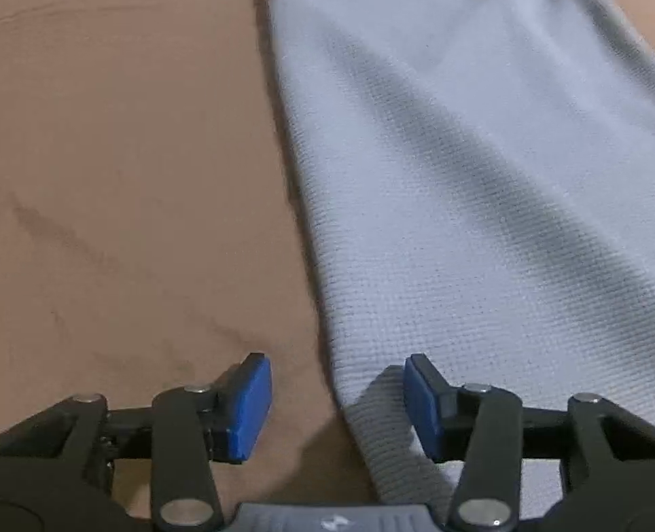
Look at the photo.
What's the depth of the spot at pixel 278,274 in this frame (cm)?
17.8 centimetres

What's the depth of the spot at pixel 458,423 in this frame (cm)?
10.2 centimetres

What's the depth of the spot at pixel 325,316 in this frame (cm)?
16.7 centimetres

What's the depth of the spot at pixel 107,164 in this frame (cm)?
20.7 centimetres

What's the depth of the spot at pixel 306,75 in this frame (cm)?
22.9 centimetres

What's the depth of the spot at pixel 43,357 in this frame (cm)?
15.5 centimetres

